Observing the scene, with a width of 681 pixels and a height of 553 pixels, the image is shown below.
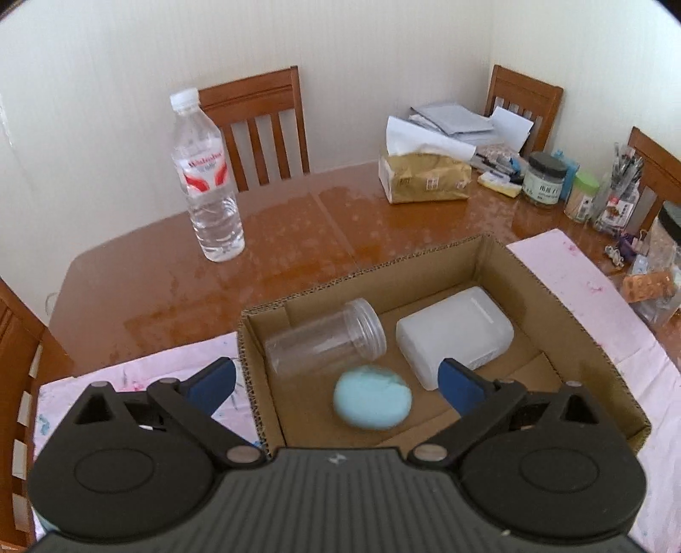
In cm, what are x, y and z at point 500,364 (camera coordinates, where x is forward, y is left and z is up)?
(25.4, -14.9, -7.1)

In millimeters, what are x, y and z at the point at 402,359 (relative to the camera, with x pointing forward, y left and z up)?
(274, -59, -66)

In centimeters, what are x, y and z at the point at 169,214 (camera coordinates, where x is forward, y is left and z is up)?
(111.3, 66.4, 28.2)

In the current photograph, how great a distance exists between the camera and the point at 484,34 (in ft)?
3.182

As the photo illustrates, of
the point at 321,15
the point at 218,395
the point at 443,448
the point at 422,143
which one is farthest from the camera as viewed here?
the point at 321,15

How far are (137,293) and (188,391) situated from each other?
0.356m

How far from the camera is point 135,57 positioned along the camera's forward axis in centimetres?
67.2

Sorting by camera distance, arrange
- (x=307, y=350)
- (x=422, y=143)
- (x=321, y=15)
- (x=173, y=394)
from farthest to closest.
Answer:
(x=321, y=15) → (x=422, y=143) → (x=307, y=350) → (x=173, y=394)

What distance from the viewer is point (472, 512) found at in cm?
4.1

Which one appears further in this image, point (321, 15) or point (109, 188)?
point (109, 188)

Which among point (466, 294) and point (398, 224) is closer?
point (466, 294)

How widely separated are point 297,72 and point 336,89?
0.187 metres

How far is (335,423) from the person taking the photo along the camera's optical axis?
0.770 feet

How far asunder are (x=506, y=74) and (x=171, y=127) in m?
1.383

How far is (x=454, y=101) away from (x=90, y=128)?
1514 millimetres

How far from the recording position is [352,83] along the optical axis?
40.78 inches

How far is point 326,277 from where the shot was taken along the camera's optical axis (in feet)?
1.213

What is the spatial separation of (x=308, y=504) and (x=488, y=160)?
652 millimetres

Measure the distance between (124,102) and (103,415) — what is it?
45.59 inches

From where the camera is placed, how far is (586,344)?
19.4 cm

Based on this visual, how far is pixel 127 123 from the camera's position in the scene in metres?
0.819

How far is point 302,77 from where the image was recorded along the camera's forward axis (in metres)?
0.959

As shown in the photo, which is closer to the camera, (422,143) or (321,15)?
(422,143)
